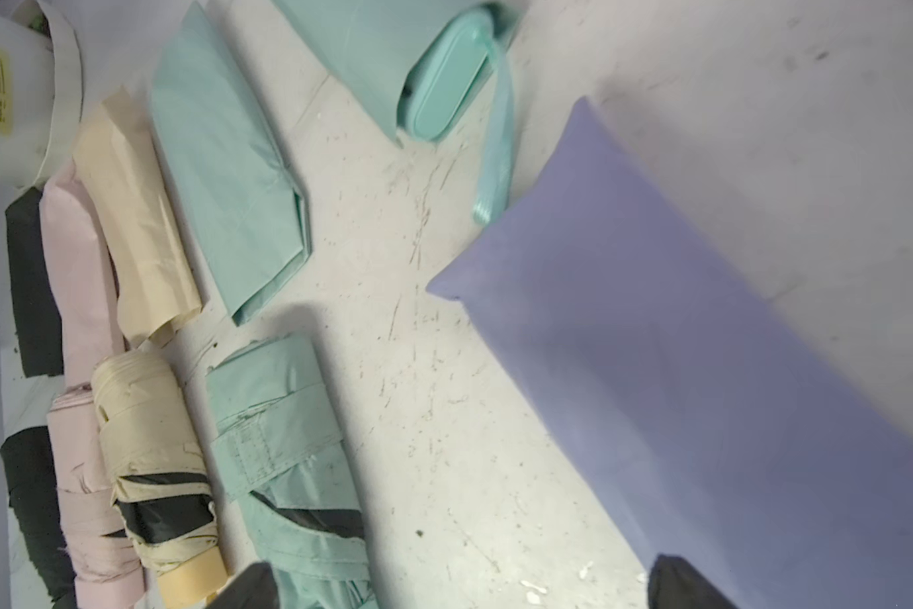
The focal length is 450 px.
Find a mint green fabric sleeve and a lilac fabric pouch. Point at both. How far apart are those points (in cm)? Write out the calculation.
Mint green fabric sleeve: at (241, 202), depth ≈ 26.3 cm
Lilac fabric pouch: at (744, 467), depth ≈ 14.6 cm
Offset in the image plane ≈ 24.9 cm
Depth offset = 26.3 − 14.6 = 11.7 cm
Distance = √(offset in the image plane² + depth offset²) = √(24.9² + 11.7²) = 27.5 cm
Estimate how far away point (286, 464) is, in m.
0.213
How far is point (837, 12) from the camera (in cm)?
13.2
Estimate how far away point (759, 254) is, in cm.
14.3
